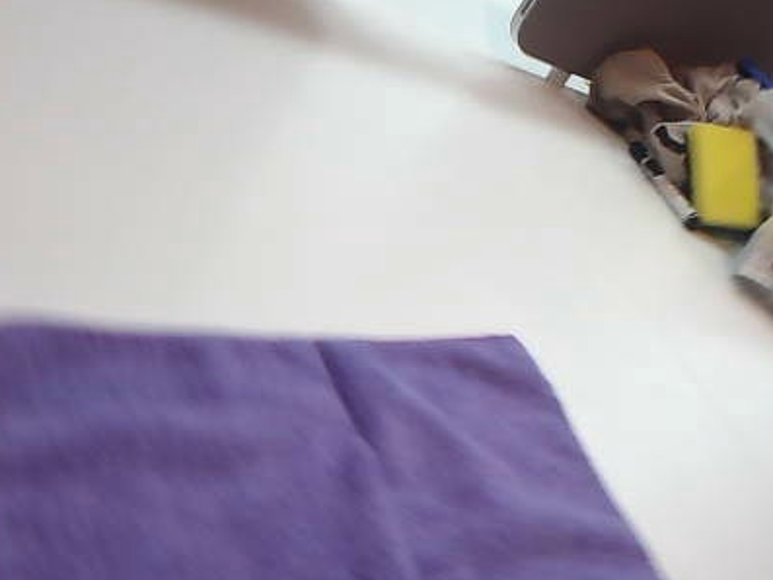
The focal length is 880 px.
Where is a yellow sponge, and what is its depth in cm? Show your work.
Pixel: (723, 154)
Endpoints: (722, 126), (725, 227)
Apparent size = √((725 − 722)² + (227 − 126)²) = 101 px
True size ≈ 11.0 cm
Distance from the camera = focal length × true size ÷ apparent size = 880 × 11.0 ÷ 101 = 95.8 cm
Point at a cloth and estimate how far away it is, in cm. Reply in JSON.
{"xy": [199, 518], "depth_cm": 30.1}
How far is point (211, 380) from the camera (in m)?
0.35
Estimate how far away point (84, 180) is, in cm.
40.4
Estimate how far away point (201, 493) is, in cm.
30.9
